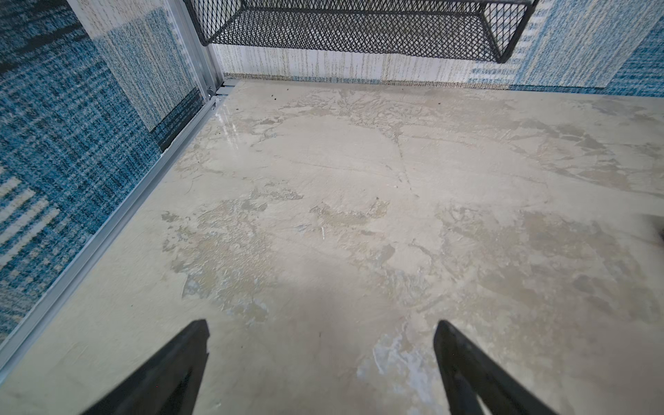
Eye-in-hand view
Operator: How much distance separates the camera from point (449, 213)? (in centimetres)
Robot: around 21.3 centimetres
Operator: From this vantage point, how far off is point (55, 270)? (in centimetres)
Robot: around 23.9 centimetres
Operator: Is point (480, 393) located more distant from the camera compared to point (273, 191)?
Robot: no
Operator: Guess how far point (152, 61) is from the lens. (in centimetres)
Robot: around 32.5 centimetres
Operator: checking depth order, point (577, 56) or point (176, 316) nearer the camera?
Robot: point (176, 316)
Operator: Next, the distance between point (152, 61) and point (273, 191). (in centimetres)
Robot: around 26.7 centimetres
